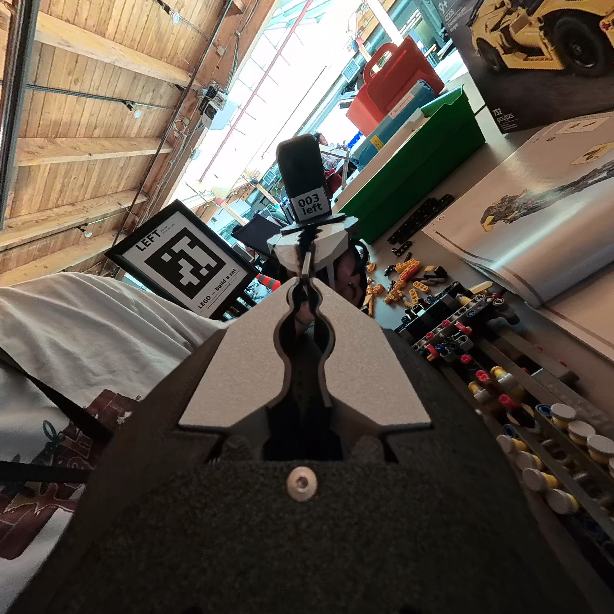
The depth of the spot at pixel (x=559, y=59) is 11 inches.
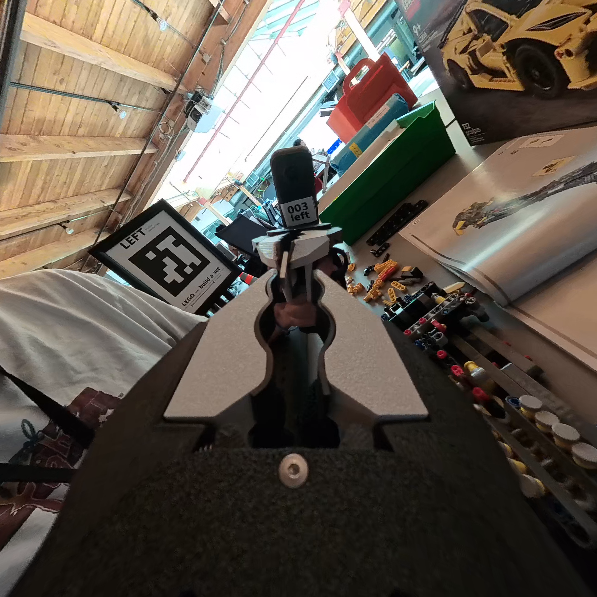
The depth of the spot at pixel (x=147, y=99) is 159 inches.
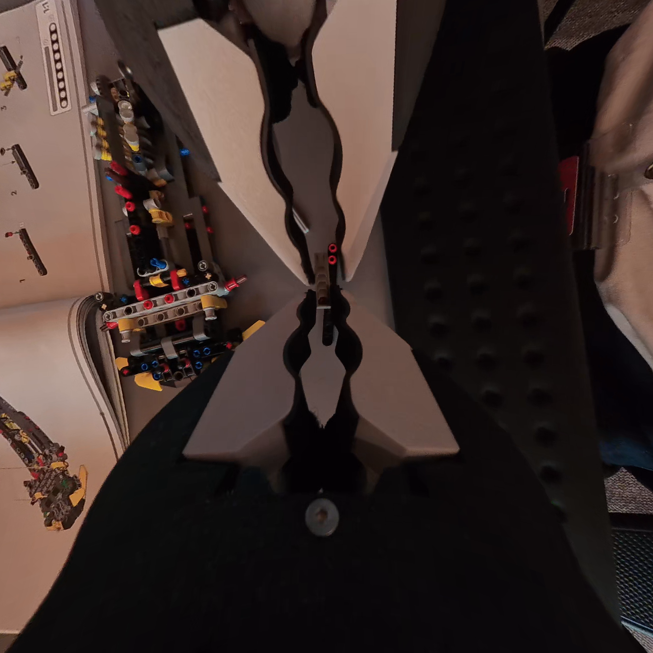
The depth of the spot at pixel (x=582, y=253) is 8 inches.
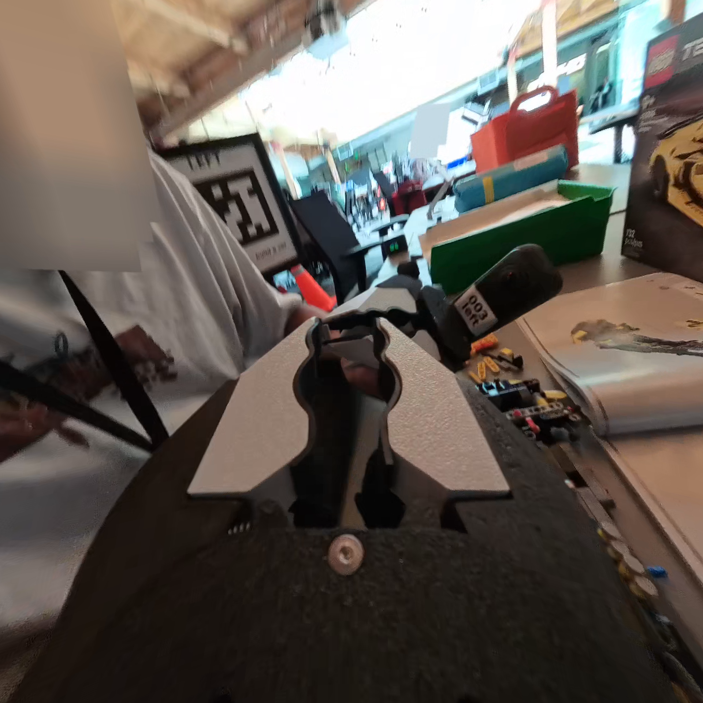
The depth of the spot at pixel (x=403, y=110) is 196 inches.
